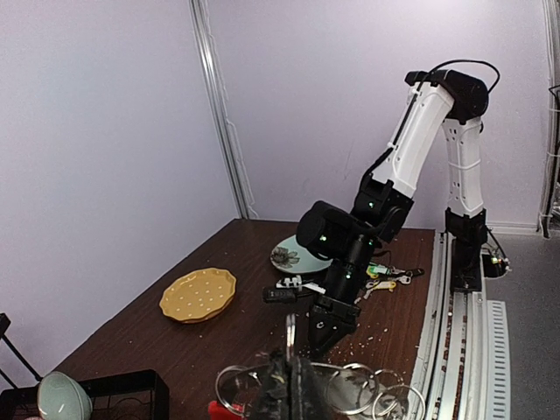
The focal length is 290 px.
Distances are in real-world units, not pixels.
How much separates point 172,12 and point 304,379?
1045 millimetres

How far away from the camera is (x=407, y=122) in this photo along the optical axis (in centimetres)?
40.3

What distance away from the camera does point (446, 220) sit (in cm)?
55.5

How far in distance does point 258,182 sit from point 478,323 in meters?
0.824

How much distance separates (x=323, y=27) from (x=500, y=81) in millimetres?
490

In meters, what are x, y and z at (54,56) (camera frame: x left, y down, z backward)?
(0.545, -0.377, -0.463)

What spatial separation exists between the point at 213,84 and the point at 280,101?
0.848 ft

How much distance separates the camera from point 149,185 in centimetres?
76.2

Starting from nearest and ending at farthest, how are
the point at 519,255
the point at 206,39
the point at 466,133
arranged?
the point at 466,133
the point at 519,255
the point at 206,39

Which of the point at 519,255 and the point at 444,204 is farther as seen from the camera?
the point at 444,204

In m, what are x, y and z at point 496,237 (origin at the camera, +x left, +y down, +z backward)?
(-0.550, 0.050, -0.647)

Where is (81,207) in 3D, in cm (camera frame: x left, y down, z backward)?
(49.4, -2.6, -58.5)

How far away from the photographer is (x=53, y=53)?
45.8cm

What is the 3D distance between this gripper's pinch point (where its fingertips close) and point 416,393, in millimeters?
386

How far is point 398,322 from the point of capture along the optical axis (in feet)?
1.642

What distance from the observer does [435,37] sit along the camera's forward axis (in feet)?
1.888

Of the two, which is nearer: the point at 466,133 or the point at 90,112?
the point at 466,133

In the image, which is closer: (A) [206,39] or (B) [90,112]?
(B) [90,112]

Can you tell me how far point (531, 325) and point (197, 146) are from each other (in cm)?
100.9

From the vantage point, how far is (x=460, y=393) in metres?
0.334

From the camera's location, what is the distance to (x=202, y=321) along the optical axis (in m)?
0.601

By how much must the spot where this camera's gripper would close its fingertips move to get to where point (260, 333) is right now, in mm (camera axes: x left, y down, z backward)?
(56, 172, -450)

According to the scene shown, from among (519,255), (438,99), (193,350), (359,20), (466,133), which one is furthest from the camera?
(359,20)

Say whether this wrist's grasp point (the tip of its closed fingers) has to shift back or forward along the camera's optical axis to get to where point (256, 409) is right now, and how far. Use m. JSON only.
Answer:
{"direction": "back", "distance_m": 0.031}

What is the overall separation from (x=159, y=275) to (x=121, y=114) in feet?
1.537

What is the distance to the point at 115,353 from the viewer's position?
53.0 centimetres

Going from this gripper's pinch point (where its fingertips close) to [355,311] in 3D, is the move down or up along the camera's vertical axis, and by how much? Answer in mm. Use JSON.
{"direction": "down", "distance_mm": 78}
